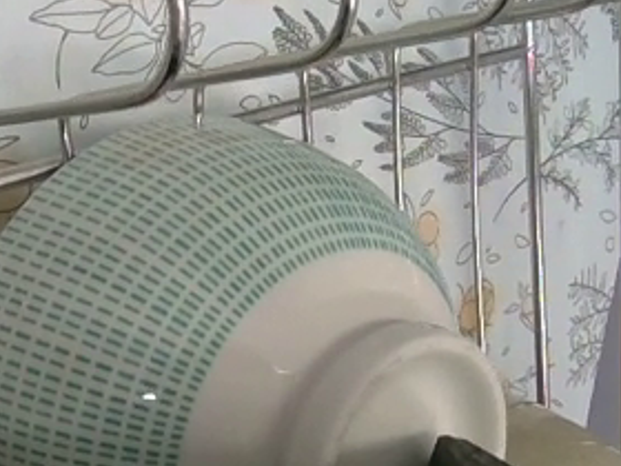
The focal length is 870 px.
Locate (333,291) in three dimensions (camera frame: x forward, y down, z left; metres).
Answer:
(0.137, 0.009, -0.003)

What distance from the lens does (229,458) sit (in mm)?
125

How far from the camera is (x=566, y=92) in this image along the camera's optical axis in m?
0.320

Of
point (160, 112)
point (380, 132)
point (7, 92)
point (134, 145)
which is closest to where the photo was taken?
point (134, 145)

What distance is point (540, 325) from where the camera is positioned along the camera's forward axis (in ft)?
1.028

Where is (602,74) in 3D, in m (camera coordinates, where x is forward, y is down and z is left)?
(0.334, -0.055, -0.102)

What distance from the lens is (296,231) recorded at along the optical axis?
0.455ft

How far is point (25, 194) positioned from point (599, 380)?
0.854ft

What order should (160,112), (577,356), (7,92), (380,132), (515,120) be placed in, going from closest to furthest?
(7,92) → (160,112) → (380,132) → (515,120) → (577,356)

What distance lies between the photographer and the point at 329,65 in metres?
0.240

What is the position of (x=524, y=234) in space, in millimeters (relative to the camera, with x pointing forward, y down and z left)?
(311, 1, -72)

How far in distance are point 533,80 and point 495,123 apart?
2.2cm

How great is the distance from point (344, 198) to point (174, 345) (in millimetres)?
43

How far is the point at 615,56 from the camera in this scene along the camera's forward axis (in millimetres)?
339

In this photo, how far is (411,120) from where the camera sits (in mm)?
264

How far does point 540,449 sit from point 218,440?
114 millimetres

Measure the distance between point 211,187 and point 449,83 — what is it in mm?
150

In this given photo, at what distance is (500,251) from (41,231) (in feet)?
0.640

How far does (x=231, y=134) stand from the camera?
0.504ft

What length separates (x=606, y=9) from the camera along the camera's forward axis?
333 mm

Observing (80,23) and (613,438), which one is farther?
(613,438)

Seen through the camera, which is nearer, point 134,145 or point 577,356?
point 134,145
